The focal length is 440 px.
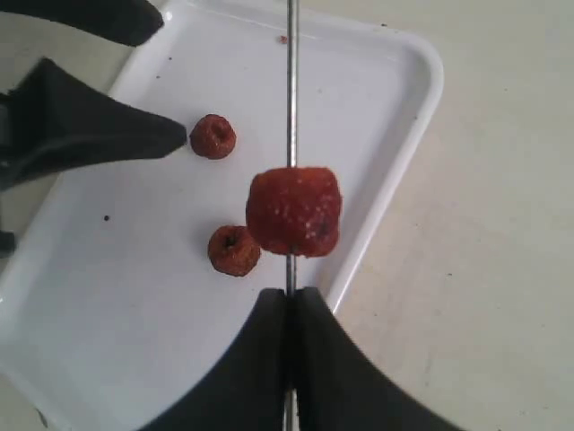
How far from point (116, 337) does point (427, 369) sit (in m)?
0.158

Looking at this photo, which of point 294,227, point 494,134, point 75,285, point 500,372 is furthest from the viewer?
point 75,285

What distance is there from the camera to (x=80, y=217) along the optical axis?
0.268 m

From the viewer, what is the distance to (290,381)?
110 millimetres

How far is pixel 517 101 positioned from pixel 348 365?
17.2 centimetres

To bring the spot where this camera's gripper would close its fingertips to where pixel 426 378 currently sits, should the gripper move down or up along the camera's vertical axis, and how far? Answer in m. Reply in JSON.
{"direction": "down", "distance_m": 0.041}

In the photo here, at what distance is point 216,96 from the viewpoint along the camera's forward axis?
0.259 m

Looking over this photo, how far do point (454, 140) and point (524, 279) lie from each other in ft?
0.223

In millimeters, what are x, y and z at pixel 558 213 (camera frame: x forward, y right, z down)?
(185, 113, 7)

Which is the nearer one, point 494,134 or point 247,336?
point 247,336

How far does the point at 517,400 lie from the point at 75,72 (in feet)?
1.040

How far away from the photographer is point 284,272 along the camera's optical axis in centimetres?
21.6

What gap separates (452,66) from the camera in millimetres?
218

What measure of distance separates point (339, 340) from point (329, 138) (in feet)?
0.498

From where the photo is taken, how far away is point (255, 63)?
25.7 centimetres

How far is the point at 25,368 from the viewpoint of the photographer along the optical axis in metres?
0.249

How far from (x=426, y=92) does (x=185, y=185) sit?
0.136 meters

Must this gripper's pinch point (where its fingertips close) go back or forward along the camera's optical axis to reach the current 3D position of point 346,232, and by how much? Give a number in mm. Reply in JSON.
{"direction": "forward", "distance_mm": 91}

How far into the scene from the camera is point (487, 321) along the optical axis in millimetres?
182

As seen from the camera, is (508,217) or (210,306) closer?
(508,217)

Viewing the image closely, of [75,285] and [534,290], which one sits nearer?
[534,290]

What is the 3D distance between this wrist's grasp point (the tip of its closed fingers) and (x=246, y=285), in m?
0.103

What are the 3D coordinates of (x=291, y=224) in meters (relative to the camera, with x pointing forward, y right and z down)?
(0.101, 0.001, 0.006)

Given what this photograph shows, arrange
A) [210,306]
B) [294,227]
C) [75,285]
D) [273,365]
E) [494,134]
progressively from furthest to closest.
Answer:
[75,285] → [210,306] → [494,134] → [294,227] → [273,365]

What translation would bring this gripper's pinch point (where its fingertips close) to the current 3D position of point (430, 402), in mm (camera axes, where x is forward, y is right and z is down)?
(61, 57, 50)

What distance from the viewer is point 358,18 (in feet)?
0.802

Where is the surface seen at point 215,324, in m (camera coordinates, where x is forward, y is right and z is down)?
(0.220, -0.035, 0.063)
